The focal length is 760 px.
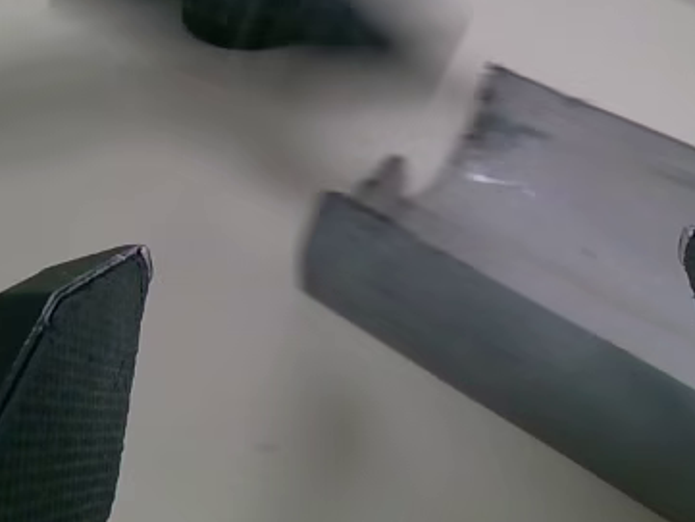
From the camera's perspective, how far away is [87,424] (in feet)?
0.262

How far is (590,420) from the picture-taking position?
0.188 meters

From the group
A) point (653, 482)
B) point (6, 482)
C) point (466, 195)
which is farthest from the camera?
point (466, 195)

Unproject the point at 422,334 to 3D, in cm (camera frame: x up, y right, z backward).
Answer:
(-2.0, 2.1, -21.0)

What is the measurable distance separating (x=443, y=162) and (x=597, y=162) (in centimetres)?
5.5

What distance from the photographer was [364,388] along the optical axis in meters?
0.207

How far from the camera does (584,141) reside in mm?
265

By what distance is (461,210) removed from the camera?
265mm

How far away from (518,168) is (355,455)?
0.133m

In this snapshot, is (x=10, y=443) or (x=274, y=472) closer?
(x=10, y=443)

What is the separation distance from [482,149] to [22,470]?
23.6 centimetres

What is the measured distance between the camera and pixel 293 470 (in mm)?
184

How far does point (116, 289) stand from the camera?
0.089 metres

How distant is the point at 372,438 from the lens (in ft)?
0.638

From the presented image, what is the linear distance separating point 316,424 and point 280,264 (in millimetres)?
60

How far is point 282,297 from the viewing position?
228 mm

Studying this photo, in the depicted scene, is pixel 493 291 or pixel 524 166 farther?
pixel 524 166

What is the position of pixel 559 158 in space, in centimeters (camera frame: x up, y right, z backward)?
(3.6, 7.5, -27.0)

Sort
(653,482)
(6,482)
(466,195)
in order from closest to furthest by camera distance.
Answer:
(6,482) < (653,482) < (466,195)

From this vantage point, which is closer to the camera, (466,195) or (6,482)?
(6,482)

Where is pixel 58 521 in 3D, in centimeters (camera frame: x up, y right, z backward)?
(-2.4, -2.7, -7.2)

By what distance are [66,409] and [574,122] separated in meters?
0.228

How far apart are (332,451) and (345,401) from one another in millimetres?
17
